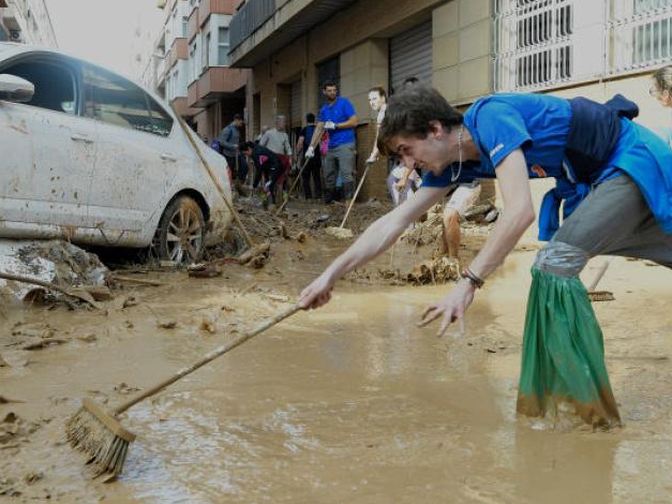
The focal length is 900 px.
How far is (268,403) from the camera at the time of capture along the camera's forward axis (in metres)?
3.80

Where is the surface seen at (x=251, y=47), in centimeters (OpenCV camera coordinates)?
(-256, -617, 2708)

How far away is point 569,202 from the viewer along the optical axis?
3.72 metres

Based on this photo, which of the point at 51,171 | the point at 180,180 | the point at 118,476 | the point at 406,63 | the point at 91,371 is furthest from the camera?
the point at 406,63

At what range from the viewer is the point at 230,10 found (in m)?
36.9

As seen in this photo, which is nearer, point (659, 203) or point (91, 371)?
point (659, 203)

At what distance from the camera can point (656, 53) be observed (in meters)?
9.81

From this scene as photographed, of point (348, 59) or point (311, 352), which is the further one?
point (348, 59)

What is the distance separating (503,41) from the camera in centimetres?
1295

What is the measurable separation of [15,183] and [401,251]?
200 inches

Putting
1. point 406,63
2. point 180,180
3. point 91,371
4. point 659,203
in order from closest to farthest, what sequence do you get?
point 659,203 → point 91,371 → point 180,180 → point 406,63

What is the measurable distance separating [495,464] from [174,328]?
2.86m

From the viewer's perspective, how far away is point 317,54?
22.4 meters

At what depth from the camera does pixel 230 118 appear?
1633 inches

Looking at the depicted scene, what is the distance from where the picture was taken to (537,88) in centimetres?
1200

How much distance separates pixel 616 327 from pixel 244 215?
5.95 m

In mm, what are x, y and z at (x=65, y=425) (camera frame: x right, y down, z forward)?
(-991, 635, 3274)

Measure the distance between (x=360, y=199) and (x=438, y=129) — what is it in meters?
15.2

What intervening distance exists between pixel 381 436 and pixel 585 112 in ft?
4.71

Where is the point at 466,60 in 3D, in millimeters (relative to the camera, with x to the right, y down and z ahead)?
(1979, -2908, 13789)

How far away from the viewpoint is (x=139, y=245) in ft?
23.3

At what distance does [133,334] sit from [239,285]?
1.94 m

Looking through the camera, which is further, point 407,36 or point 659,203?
point 407,36
